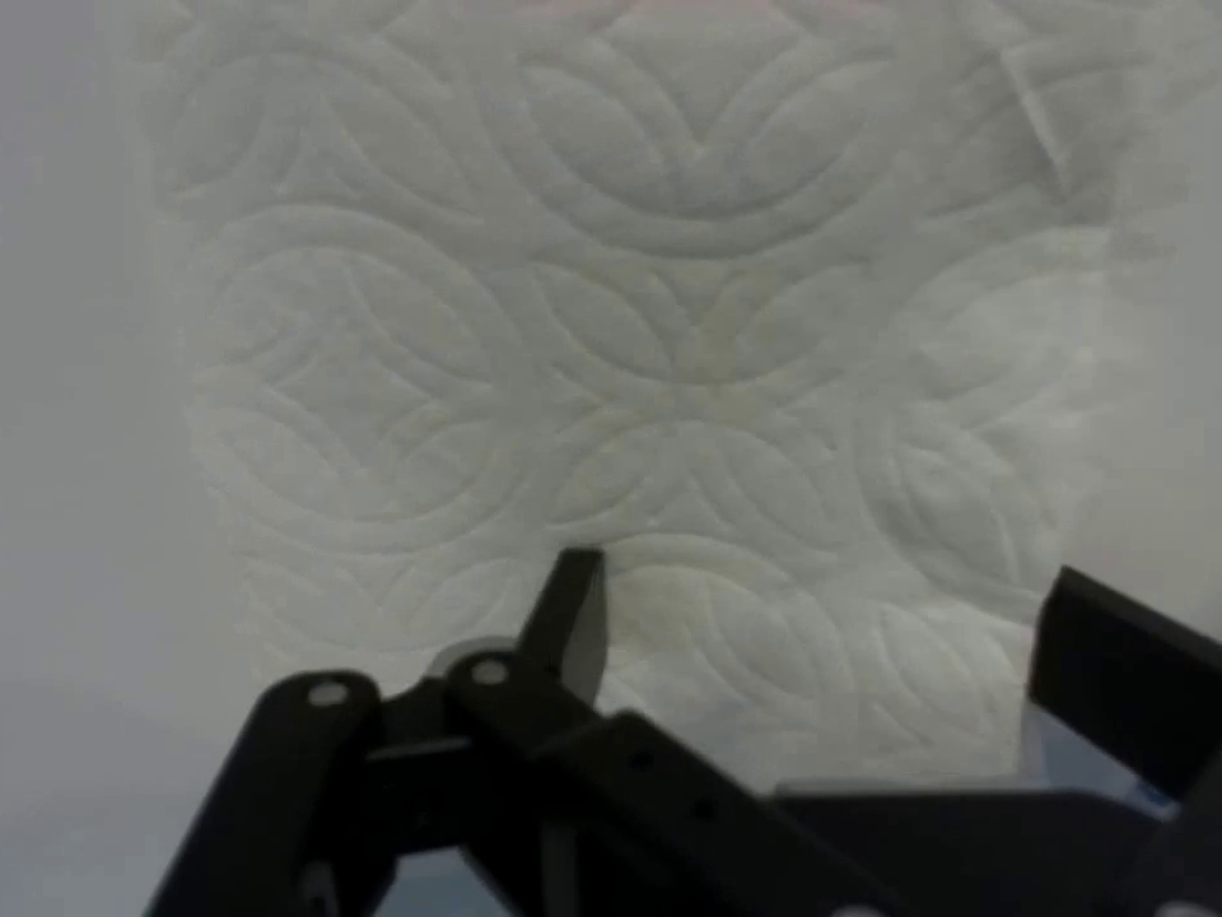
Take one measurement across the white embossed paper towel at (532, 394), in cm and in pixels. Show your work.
Real size ≈ 14.3 cm
Edge pixels: (191, 394), (1095, 394)
Size in the image = 1095 - 191 = 904 px
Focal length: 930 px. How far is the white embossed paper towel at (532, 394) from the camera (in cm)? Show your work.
Distance from the camera = focal length × real size / size in the image = 930 × 14.3 / 904 = 14.7 cm
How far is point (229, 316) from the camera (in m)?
0.150
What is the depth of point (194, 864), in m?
0.085
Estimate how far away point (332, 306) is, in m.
0.146
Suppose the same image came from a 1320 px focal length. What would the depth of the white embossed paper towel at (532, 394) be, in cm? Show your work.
Distance from the camera = focal length × real size / size in the image = 1320 × 14.3 / 904 = 20.9 cm
